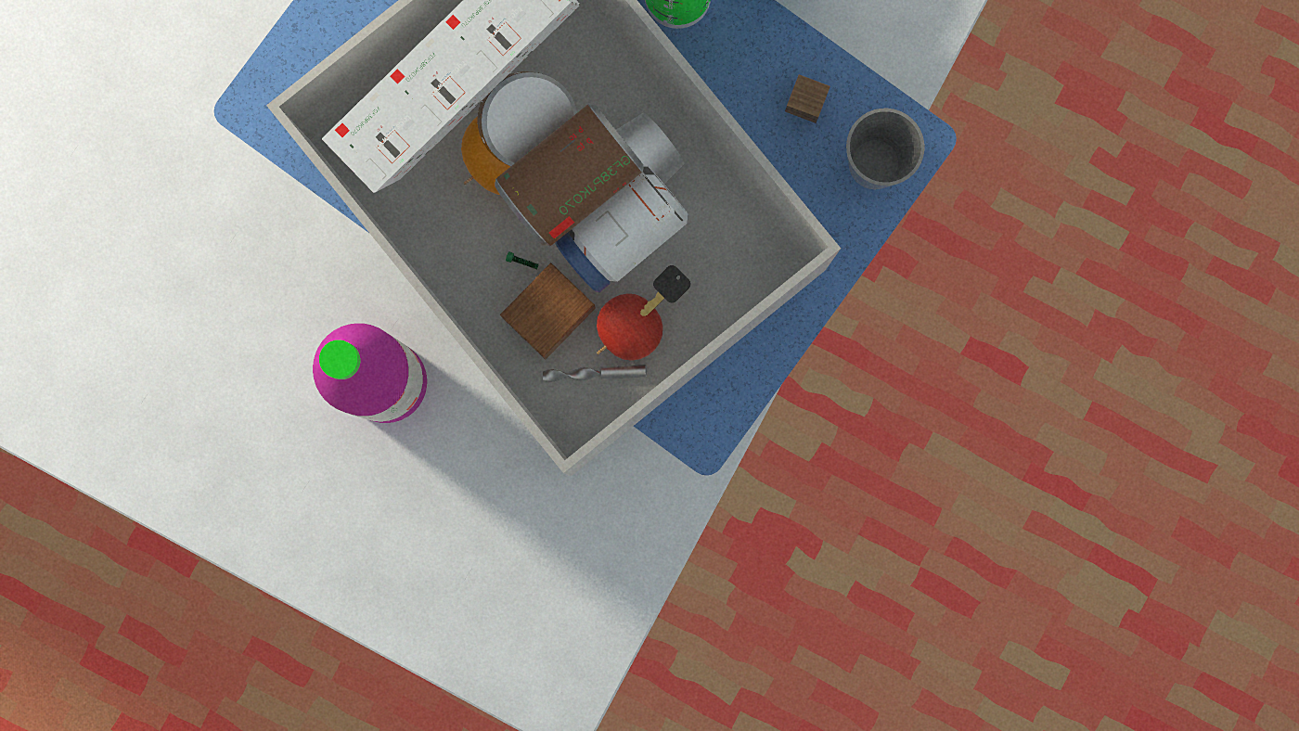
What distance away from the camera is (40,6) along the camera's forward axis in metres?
2.02

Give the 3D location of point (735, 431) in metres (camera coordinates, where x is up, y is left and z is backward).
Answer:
(-0.061, -0.079, -1.992)

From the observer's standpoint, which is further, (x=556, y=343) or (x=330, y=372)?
(x=556, y=343)

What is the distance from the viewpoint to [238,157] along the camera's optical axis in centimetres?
201.0

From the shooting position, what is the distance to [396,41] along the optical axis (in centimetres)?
192.3

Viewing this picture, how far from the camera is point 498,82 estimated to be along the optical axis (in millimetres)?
1862

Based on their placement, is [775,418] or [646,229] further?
[775,418]

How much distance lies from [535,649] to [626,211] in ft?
1.37

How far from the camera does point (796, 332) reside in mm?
1997

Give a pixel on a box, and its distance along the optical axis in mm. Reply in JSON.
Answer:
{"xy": [440, 84], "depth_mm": 1731}

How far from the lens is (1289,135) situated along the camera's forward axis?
2.92 meters

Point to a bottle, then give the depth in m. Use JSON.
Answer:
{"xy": [369, 374], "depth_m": 1.762}

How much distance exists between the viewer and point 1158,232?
114.50 inches

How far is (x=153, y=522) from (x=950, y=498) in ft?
4.06

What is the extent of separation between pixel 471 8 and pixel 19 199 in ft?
1.77

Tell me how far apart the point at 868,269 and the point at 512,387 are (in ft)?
3.33

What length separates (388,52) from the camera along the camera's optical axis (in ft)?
6.35

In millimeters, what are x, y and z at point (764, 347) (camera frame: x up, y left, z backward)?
(17, -105, -1997)

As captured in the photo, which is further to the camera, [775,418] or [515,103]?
[775,418]
